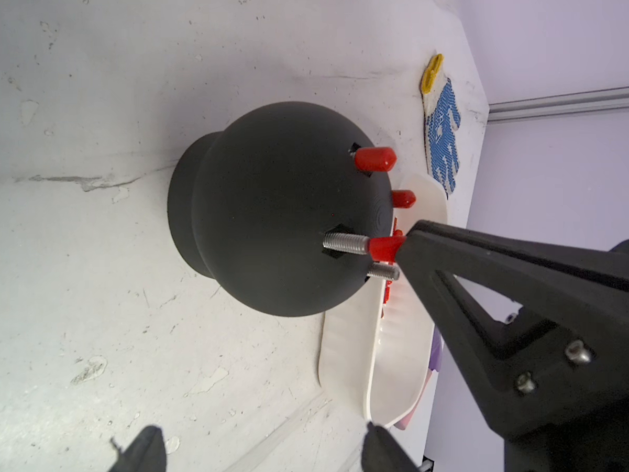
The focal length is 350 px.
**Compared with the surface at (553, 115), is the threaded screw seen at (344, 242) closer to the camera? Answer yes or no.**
Yes

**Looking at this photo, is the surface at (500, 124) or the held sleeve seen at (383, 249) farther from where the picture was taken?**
The surface at (500, 124)

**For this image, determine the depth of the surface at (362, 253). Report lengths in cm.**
~16.3 cm

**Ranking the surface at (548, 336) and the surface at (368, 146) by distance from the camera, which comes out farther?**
The surface at (368, 146)

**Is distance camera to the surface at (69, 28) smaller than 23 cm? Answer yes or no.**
Yes

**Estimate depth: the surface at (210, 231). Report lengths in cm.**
~17.2 cm

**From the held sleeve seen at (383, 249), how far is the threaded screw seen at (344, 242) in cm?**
~1.7 cm

